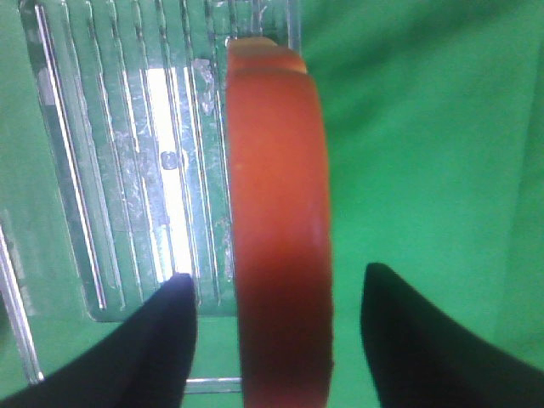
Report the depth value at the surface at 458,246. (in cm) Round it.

~23 cm

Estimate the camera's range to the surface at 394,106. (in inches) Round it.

~8 in

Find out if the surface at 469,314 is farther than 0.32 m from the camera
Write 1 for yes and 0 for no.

0

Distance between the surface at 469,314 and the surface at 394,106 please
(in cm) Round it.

~13 cm

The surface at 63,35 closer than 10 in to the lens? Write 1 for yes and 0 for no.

1

